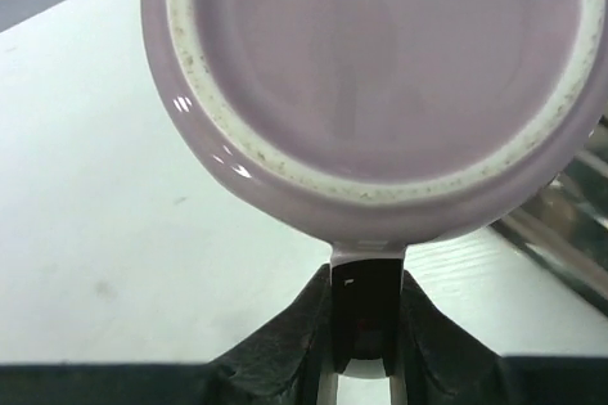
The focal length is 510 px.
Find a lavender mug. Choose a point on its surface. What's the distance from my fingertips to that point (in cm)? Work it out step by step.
Where the fingertips would meet: pixel (365, 279), depth ≈ 14.9 cm
Lavender mug: pixel (382, 75), depth ≈ 10.3 cm
Forward = object depth - fingertip depth = 10.3 - 14.9 = -4.6 cm
Right of the fingertips ≈ 0.4 cm
Down from the fingertips ≈ -4.7 cm
Total distance = √(forward² + right² + down²) = √((-4.6)² + 0.4² + (-4.7)²) = 6.6 cm
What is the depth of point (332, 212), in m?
0.100
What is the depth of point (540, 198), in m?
0.290
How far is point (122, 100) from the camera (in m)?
0.412
